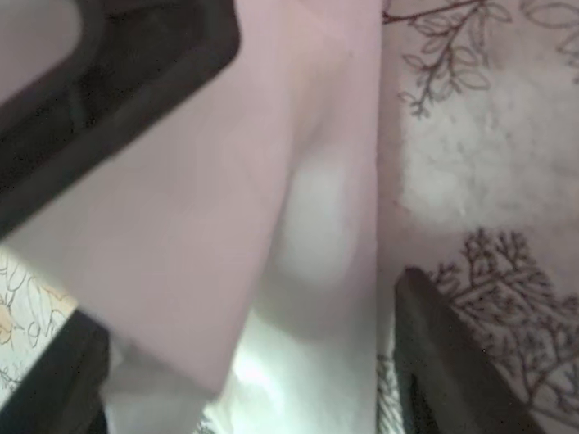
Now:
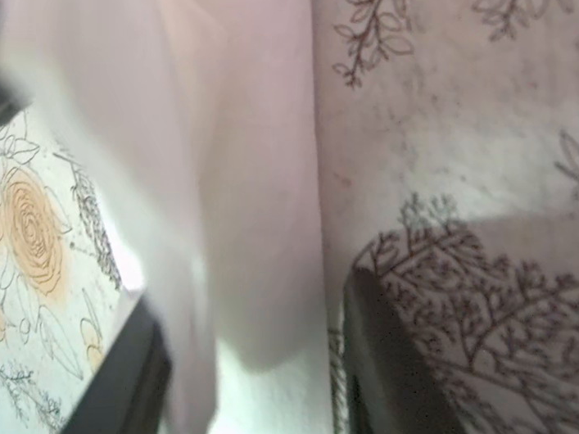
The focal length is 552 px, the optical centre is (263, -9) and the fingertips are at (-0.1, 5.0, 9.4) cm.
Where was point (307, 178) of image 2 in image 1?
[366, 205]
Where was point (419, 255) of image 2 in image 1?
[482, 288]
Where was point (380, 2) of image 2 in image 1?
[455, 36]
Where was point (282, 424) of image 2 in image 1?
out of view
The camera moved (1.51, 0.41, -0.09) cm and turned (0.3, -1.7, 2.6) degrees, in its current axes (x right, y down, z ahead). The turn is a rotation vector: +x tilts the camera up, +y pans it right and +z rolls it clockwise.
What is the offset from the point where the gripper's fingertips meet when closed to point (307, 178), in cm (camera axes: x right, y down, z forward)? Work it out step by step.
Same point in image 1: (366, 205)
Lens distortion: small
With the camera's turn undone = (366, 205) rotated by (-0.3, 1.7, -2.6) degrees = (393, 204)
Shift in x = 393 - 307 = 86 px
Pixels from centre = 393 - 263 = 130 px
Depth = (focal length * move right - pixels from centre * move ahead) / shift = (552 * 1.51 - 130 * (-0.09)) / 86 = (833.52 - (-11.7)) / 86 = 845.22 / 86 = 9.8 cm
Right of the camera ~ 0.8 cm
Down from the camera ~ 3.1 cm
Offset = (right, down, depth) - fingertips = (0.8, 3.1, 9.8) - (-0.1, 5.0, 9.4) = (0.9, -1.9, 0.4) cm
Is that point where the fingertips would close? maybe
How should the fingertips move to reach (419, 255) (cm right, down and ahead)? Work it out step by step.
Same point in image 1: (482, 288)
Lens distortion: small
With the camera's turn undone = (482, 288) rotated by (-0.3, 1.7, -2.6) degrees = (515, 285)
Shift in x = 515 - 419 = 96 px
Pixels from centre = 515 - 263 = 252 px
Depth = (focal length * move right - pixels from centre * move ahead) / shift = (552 * 1.51 - 252 * (-0.09)) / 96 = (833.52 - (-22.68)) / 96 = 856.2 / 96 = 8.9 cm
Right of the camera ~ 2.5 cm
Down from the camera ~ 4.0 cm
Offset = (right, down, depth) - fingertips = (2.5, 4.0, 8.9) - (-0.1, 5.0, 9.4) = (2.6, -1.0, -0.5) cm
Is that point where the fingertips would close? maybe
